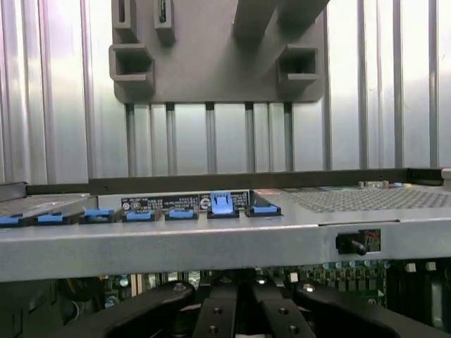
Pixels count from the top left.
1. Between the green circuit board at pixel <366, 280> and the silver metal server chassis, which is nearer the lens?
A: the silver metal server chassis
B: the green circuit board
A
